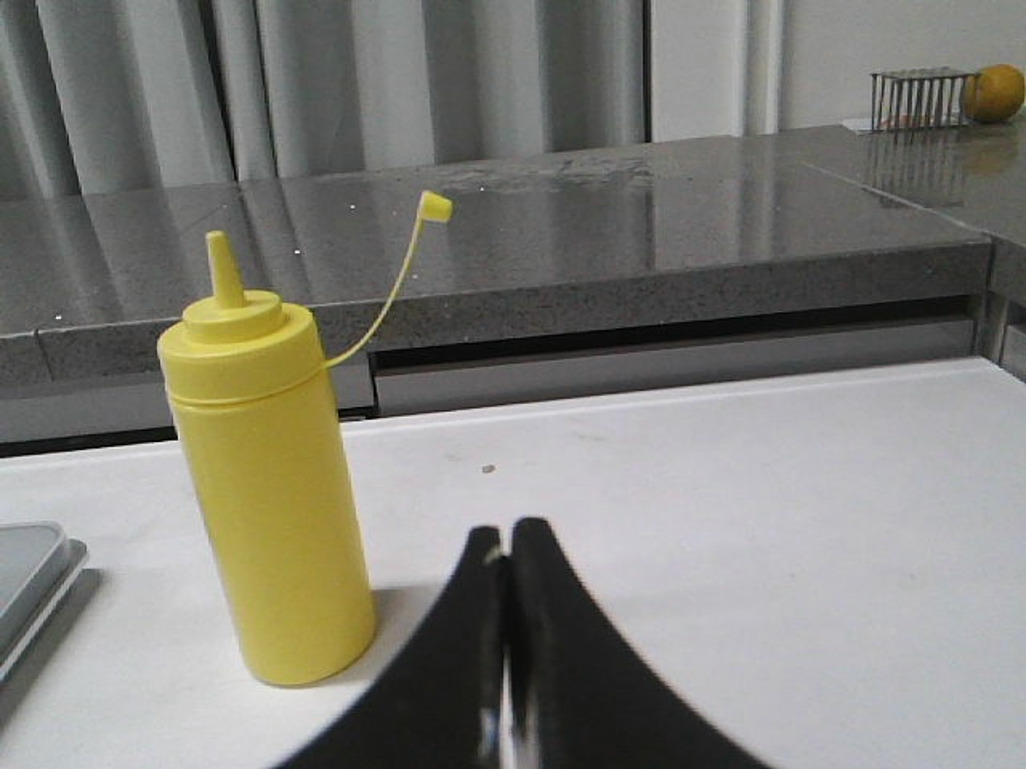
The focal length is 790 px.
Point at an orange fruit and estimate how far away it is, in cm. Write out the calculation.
Pixel: (991, 96)
Endpoints: (993, 66), (993, 120)
Apparent size = 120 - 66 = 54 px
True size ≈ 6.5 cm
Distance from the camera = focal length · true size / apparent size = 790 · 6.5 / 54 = 95.1 cm
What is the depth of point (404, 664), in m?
0.08
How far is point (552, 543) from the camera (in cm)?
10.3
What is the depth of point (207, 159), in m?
1.11
